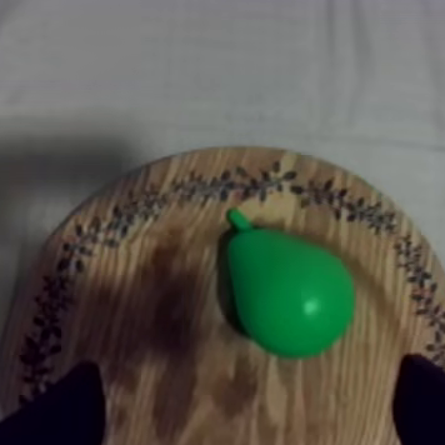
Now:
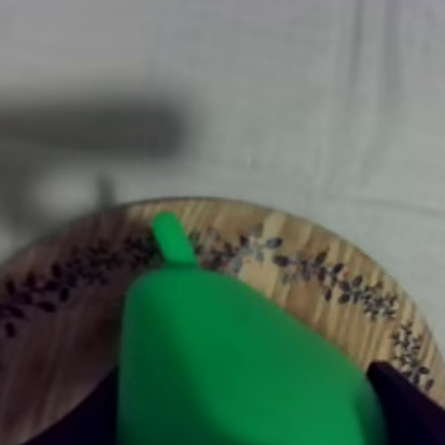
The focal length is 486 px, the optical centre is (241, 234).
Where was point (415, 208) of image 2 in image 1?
[398, 141]
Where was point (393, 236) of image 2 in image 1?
[382, 166]
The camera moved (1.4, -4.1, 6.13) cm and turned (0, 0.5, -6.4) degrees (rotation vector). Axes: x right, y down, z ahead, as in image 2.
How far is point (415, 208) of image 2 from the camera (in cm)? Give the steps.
In image 1: (398, 141)
Lens distortion: too large to triangulate
Estimated depth ~ 29.5 cm
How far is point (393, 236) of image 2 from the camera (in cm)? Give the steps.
In image 1: (382, 166)
Lens distortion: too large to triangulate
Estimated depth ~ 29.1 cm
